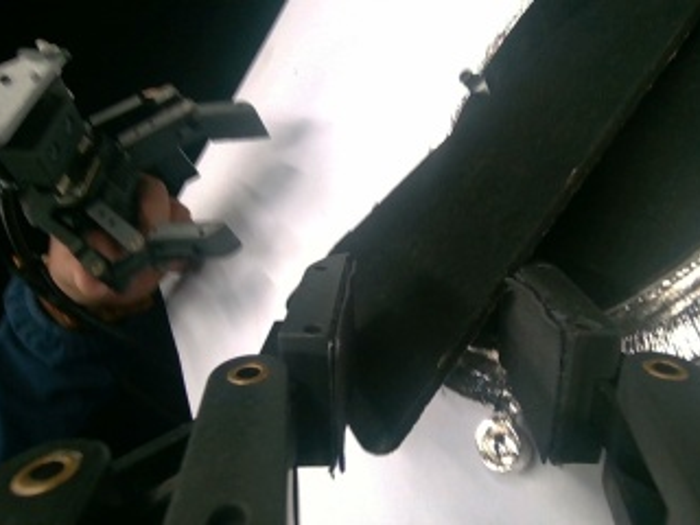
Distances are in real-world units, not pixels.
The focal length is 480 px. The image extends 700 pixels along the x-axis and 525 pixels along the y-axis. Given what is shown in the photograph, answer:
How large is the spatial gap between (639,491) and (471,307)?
0.042m

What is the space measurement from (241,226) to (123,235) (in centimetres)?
8.0

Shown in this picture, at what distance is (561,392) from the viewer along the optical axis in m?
0.063

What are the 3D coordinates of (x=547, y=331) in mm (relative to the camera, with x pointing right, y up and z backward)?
(29, -10, -67)

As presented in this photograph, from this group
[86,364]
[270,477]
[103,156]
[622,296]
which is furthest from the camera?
[86,364]

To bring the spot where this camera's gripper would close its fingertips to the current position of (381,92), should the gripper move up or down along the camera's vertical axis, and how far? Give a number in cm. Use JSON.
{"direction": "up", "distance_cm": 9.1}

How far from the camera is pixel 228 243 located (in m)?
0.250

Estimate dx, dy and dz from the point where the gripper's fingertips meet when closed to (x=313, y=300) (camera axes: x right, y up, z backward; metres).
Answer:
(-0.024, 0.000, 0.035)

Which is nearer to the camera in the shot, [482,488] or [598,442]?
[598,442]

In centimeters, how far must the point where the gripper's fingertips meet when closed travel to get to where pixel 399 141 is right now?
11.1

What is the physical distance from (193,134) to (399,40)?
0.443ft

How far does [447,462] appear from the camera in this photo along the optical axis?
0.124 meters

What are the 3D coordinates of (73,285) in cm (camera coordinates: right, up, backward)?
(-16.7, -1.4, -30.2)

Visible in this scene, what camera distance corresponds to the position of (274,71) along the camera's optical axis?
0.406 metres

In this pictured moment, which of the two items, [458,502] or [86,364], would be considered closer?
[458,502]

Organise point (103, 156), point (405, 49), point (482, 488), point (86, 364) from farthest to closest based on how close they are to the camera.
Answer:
point (86, 364) → point (103, 156) → point (405, 49) → point (482, 488)

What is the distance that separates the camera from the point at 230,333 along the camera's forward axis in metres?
0.269

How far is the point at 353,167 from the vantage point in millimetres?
230

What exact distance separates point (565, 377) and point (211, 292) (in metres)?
0.282

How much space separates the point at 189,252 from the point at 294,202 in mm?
61

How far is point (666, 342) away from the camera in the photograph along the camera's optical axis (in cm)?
7.8

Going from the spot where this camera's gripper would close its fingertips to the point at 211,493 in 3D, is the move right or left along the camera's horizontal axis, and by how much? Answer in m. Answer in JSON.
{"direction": "left", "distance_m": 0.031}

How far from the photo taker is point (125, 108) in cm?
29.5

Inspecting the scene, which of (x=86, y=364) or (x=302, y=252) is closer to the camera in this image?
(x=302, y=252)

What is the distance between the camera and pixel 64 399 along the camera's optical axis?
339 mm

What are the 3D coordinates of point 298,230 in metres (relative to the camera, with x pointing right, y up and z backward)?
(-0.026, 0.017, -0.251)
